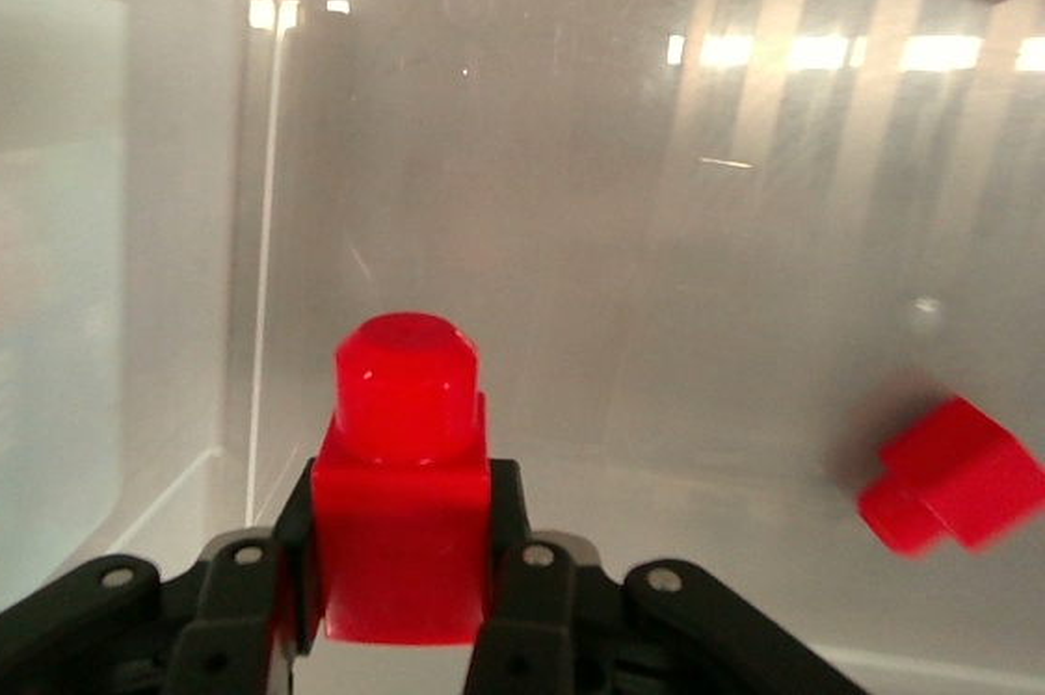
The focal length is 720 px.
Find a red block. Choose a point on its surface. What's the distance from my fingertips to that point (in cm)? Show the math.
Where the fingertips would meet: pixel (410, 529), depth ≈ 16.4 cm
Red block: pixel (404, 502), depth ≈ 12.1 cm
Ahead = object depth − fingertip depth = 12.1 − 16.4 = -4.3 cm
Right of the fingertips ≈ 0.2 cm
Down from the fingertips ≈ -2.1 cm
Total distance = √(ahead² + right² + down²) = √((-4.3)² + 0.2² + (-2.1)²) = 4.8 cm
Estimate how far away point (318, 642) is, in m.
0.308
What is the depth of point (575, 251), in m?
0.264
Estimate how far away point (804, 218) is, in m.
0.258
